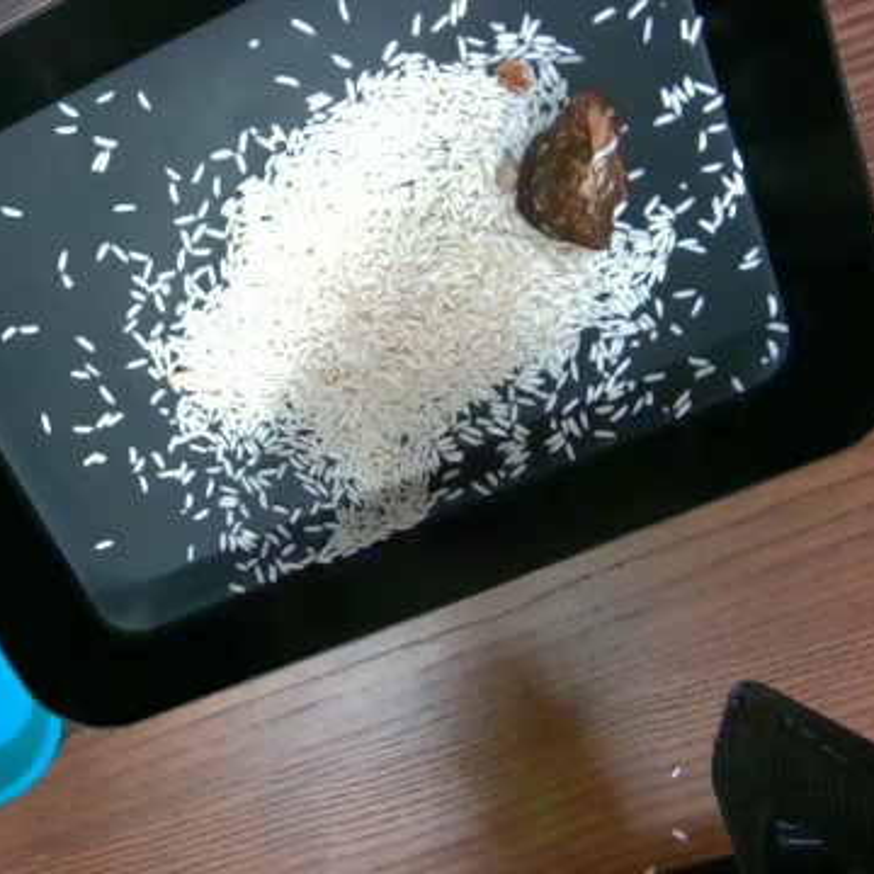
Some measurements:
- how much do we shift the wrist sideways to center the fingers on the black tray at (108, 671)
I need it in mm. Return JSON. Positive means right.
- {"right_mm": -78}
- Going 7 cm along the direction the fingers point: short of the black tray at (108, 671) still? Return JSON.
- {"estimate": true}
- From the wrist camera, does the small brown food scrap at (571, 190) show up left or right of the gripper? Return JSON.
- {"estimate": "right"}
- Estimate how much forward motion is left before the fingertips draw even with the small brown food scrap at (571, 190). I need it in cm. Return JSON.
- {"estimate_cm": 14}
